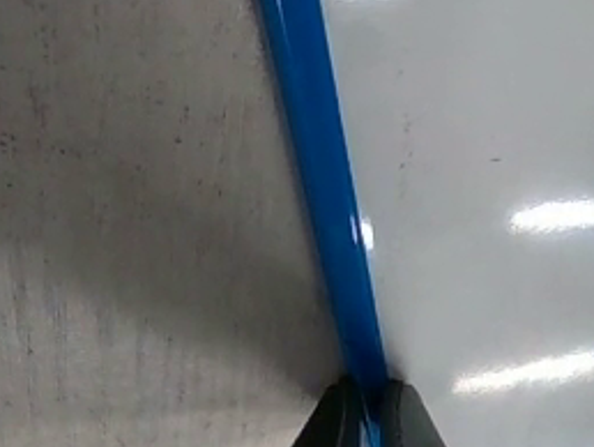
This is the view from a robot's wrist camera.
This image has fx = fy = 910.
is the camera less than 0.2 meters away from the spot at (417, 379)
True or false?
True
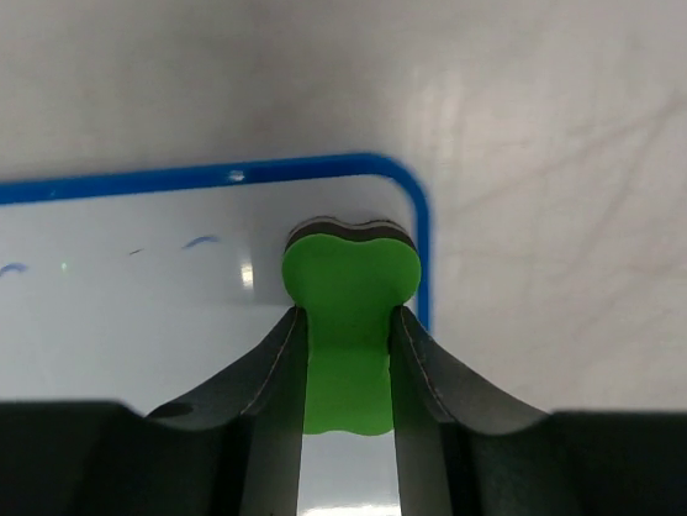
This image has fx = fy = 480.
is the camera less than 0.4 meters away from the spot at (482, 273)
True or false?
True
